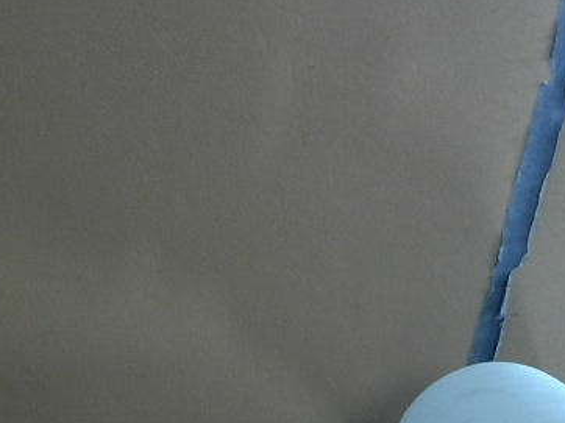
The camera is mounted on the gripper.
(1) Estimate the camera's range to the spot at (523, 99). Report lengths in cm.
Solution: 20.0
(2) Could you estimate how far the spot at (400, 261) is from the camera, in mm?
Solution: 207
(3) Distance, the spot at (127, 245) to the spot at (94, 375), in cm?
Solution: 3.9
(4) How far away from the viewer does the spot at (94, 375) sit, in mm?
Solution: 213
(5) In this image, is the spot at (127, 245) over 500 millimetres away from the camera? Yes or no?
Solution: no
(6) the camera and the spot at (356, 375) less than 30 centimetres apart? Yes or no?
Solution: yes
